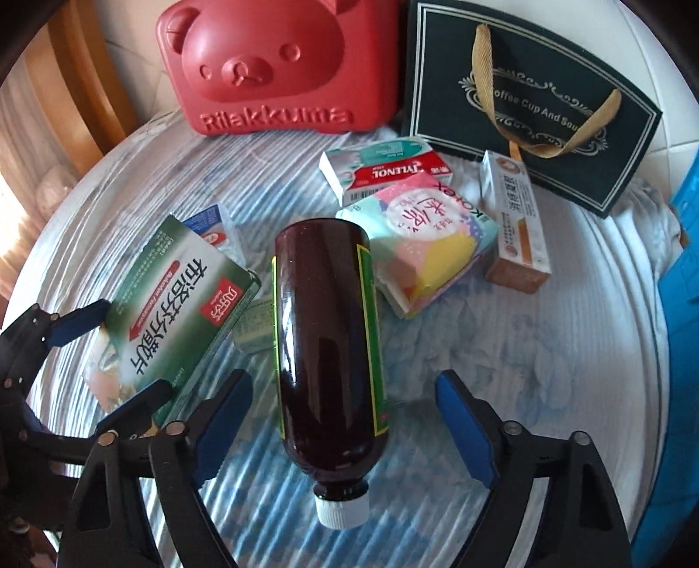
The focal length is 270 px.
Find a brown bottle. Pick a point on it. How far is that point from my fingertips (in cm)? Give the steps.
Where the fingertips would meet: pixel (346, 372), depth ≈ 12.9 cm
Brown bottle: pixel (333, 427), depth ≈ 9.6 cm
Ahead = object depth - fingertip depth = 9.6 - 12.9 = -3.3 cm
Right of the fingertips ≈ -0.5 cm
Down from the fingertips ≈ 1.3 cm
Total distance = √(ahead² + right² + down²) = √((-3.3)² + (-0.5)² + 1.3²) = 3.6 cm
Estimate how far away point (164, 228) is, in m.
0.14
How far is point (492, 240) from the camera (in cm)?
15.1
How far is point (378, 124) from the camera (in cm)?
23.7
